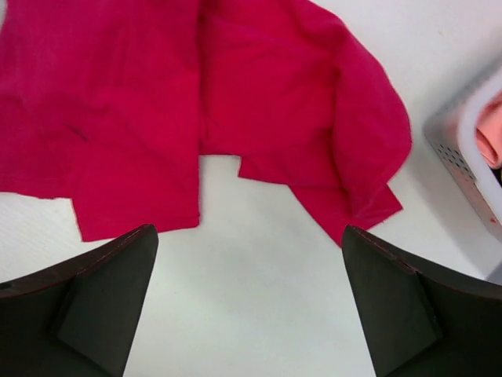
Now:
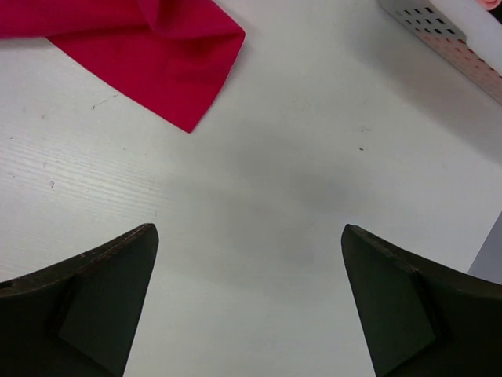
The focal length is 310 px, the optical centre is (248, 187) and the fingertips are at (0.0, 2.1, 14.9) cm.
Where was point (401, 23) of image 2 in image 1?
[435, 151]
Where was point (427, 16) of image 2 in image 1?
[454, 155]
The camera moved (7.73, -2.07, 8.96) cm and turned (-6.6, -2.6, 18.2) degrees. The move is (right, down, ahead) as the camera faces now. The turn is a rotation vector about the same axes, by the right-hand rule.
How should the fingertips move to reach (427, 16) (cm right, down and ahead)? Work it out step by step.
Match in image 1: (454, 155)
Lens distortion: small
Without the rotation = (454, 155) rotated by (6.6, 2.6, -18.2) degrees = (454, 48)
Shift in y = 48 - 16 = 32 px
Pixels from centre = 48 - 187 = -139 px
Depth = (focal length * move down - pixels from centre * move ahead) / shift = (310 * (-2.07) - (-139) * 8.96) / 32 = (-641.7 - (-1245.44)) / 32 = 603.74 / 32 = 18.9 cm
Right of the camera ~ 11.1 cm
Down from the camera ~ -10.5 cm
From the fingertips = (right, down, depth) - fingertips = (11.1, -10.5, 18.9) - (0.0, 2.1, 14.9) = (11.1, -12.6, 4.0) cm
Between the fingers? no
